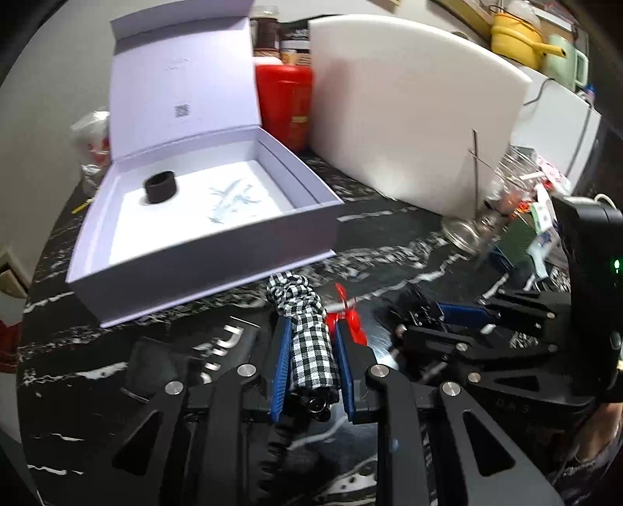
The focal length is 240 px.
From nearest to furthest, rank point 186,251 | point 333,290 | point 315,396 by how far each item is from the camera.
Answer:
1. point 315,396
2. point 186,251
3. point 333,290

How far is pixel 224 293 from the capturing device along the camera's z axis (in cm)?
18.3

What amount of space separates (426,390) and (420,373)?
9.8 centimetres

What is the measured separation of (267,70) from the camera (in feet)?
0.86

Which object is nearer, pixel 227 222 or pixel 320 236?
pixel 320 236

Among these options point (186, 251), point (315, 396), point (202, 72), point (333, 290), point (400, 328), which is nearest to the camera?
point (315, 396)

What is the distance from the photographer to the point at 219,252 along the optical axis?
15.8cm

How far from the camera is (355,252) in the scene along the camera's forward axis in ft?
0.76

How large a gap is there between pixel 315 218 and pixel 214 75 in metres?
0.28

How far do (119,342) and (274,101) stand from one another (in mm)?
354

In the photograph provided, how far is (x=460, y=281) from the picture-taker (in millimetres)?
218

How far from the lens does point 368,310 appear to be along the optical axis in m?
0.19

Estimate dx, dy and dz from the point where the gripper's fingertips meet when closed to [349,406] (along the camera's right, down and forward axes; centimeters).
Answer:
(1.3, 1.3, -6.2)

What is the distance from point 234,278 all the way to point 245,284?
1.1cm

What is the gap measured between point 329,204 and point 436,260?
0.14 metres

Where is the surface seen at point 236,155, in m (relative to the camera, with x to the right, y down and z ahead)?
(-0.110, -0.161, 0.319)

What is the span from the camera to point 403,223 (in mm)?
274

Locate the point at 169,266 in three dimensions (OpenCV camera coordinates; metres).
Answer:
(-0.096, 0.002, 0.142)

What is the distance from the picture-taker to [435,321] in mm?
158

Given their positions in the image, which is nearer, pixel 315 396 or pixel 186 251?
pixel 315 396

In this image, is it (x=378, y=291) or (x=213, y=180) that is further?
(x=213, y=180)

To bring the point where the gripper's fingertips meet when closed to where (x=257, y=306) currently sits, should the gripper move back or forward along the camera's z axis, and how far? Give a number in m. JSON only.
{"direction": "forward", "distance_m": 0.048}

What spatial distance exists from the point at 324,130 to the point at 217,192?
0.20 m

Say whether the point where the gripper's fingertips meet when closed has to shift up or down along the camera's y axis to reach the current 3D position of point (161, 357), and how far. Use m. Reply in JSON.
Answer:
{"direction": "down", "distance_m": 0.018}

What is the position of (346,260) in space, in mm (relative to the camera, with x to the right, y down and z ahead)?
(33, -3, 222)

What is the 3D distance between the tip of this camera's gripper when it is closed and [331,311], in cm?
5.6

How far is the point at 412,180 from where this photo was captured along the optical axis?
11.09 inches
